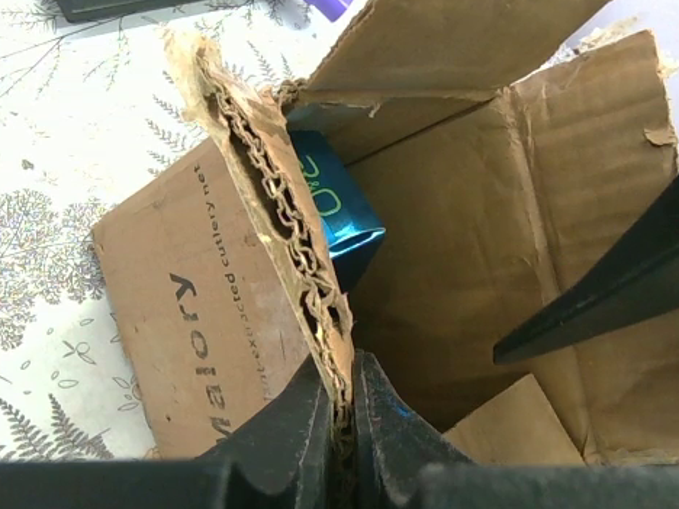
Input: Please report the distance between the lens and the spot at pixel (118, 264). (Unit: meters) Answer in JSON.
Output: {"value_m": 0.302}
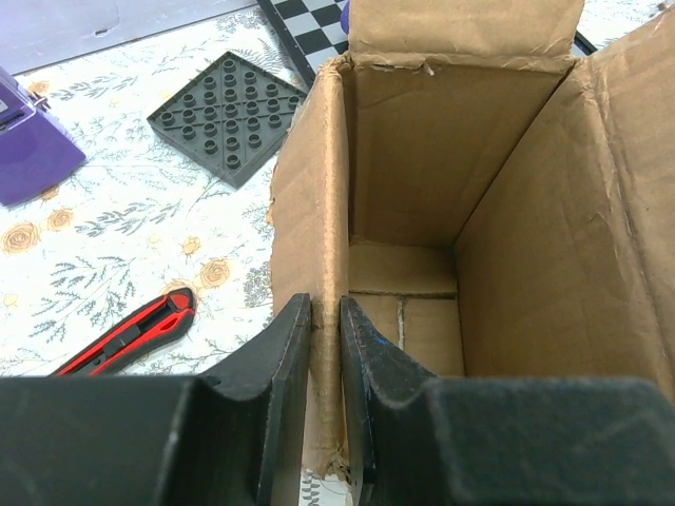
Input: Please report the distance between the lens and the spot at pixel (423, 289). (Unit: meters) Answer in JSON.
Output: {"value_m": 0.340}
